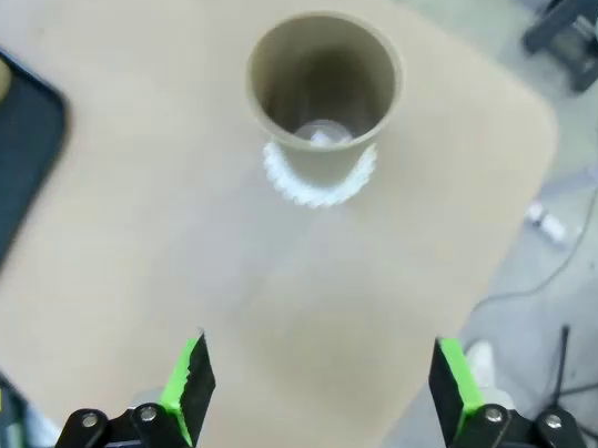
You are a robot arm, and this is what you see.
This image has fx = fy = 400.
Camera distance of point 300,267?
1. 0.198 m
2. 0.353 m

2. 0.353 m

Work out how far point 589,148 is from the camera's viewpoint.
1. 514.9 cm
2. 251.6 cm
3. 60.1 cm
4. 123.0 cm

4. 123.0 cm

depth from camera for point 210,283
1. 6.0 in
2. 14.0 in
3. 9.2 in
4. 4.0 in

2. 14.0 in

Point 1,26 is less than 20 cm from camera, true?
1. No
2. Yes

1. No

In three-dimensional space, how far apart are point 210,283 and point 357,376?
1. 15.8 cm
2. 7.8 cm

1. 15.8 cm

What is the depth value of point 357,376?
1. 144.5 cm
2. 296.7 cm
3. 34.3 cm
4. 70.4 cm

3. 34.3 cm

